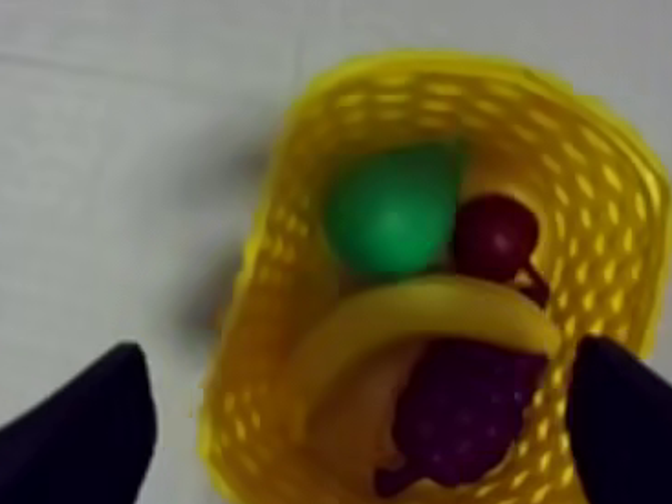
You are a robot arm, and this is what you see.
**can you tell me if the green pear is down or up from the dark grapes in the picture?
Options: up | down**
up

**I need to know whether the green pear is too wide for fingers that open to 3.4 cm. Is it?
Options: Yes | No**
Yes

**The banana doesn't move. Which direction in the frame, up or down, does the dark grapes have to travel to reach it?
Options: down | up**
up

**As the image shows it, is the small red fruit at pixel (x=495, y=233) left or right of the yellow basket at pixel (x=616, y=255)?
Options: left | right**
left

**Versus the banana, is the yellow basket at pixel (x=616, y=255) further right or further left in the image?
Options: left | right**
right

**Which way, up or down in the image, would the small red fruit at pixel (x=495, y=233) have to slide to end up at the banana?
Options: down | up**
down

